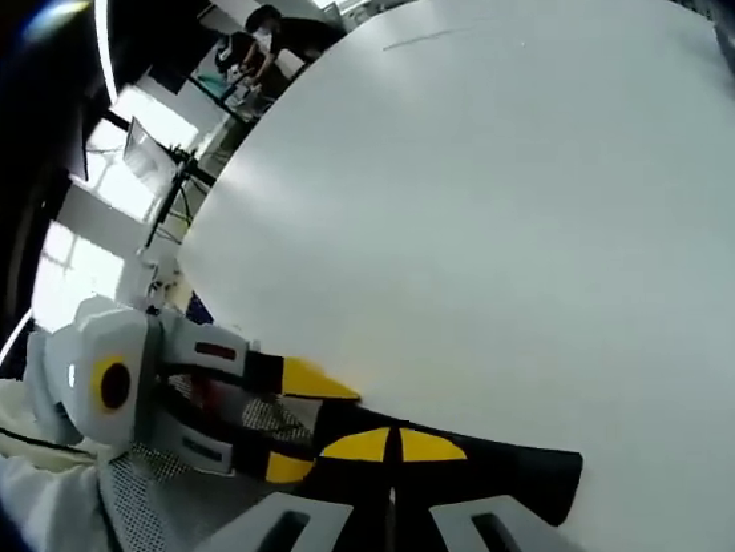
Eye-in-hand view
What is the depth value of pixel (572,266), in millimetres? 119 millimetres, roughly.
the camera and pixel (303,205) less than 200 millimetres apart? no
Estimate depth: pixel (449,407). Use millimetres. It's roughly 130 millimetres from the lens.
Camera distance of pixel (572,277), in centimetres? It's about 11.7 centimetres away.
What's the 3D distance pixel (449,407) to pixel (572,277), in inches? About 3.7 inches, straight-line.
